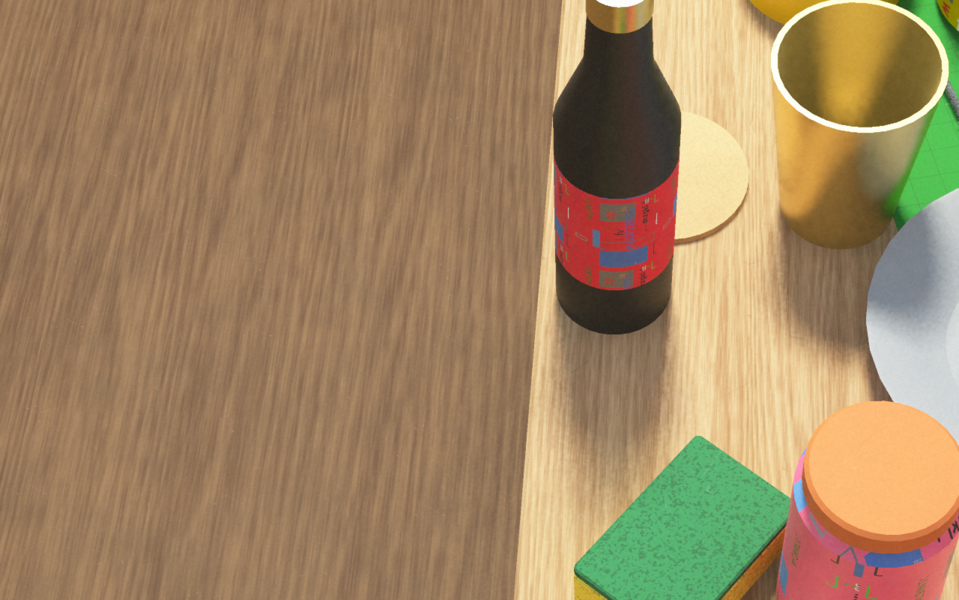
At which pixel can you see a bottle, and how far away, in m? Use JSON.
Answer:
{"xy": [616, 175], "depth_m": 1.000}

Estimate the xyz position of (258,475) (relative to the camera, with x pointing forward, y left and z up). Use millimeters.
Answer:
(2125, 216, -171)

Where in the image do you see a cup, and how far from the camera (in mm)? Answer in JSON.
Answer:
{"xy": [854, 88], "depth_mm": 1123}

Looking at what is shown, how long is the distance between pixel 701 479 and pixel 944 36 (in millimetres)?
338

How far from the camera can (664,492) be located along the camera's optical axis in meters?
1.019

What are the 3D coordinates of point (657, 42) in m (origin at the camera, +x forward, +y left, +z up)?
(1.219, -0.100, 0.145)

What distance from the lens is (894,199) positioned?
1.108 m

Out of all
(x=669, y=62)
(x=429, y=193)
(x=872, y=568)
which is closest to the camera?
(x=872, y=568)

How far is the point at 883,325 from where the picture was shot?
1080 millimetres

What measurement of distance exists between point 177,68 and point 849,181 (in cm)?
146.1

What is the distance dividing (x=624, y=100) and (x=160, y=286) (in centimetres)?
134.5

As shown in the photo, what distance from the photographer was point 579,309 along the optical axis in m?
1.101

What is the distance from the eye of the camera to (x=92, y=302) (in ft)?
7.379

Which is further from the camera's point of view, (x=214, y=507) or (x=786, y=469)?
(x=214, y=507)

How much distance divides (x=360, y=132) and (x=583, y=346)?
1.287 meters

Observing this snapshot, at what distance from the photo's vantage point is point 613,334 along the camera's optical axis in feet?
3.639

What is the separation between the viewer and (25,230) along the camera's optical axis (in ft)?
7.563

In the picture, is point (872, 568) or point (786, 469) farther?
point (786, 469)

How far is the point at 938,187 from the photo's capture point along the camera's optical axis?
115.4 centimetres
